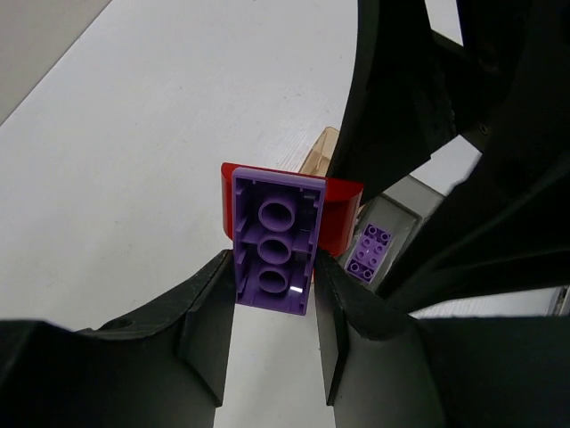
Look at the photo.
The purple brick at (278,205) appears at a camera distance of 13 cm.
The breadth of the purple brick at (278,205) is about 3 cm.
